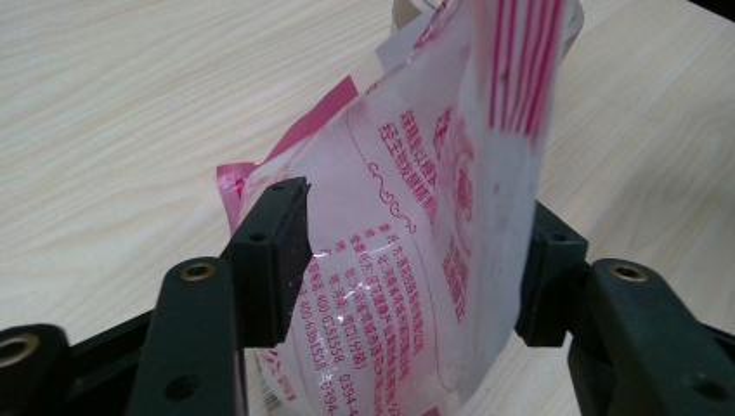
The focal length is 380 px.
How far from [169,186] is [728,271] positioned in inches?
12.34

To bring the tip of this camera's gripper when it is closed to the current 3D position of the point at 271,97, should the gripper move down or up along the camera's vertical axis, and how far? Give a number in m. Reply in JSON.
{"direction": "up", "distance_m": 0.073}

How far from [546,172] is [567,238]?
6.91 inches

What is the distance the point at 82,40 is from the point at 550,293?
315mm

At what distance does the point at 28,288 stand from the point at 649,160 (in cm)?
35.7

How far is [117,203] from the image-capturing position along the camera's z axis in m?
0.188

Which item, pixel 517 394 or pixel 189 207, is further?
pixel 189 207

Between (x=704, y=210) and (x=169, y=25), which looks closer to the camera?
(x=704, y=210)

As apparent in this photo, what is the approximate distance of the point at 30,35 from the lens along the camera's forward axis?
0.247 m

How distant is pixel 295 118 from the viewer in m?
0.234

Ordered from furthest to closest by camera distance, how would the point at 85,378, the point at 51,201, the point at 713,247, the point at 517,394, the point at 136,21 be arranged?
the point at 136,21 > the point at 713,247 > the point at 51,201 > the point at 517,394 > the point at 85,378

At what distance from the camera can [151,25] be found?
0.268m

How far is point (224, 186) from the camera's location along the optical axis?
19.7 centimetres

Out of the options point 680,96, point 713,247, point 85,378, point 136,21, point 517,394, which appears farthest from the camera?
point 680,96

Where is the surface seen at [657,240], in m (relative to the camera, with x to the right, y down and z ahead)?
(0.169, 0.018, 0.218)

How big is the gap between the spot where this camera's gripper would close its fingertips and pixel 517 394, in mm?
110

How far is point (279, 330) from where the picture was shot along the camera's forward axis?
0.082 m

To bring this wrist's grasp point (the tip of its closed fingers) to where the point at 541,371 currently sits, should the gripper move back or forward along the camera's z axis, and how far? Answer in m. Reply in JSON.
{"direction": "forward", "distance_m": 0.058}

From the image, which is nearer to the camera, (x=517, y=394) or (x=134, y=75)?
(x=517, y=394)

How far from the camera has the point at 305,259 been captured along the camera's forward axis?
9.7cm

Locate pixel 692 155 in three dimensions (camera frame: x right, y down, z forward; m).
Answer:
(0.229, -0.038, 0.262)

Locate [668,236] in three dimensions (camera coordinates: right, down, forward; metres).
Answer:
(0.178, 0.017, 0.220)

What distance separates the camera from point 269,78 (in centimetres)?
25.1

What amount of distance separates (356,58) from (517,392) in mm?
233

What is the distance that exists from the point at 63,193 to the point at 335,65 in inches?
7.06

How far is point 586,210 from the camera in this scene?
0.732 ft

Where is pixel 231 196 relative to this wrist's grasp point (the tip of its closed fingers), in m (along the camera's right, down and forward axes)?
(-0.080, -0.008, 0.082)
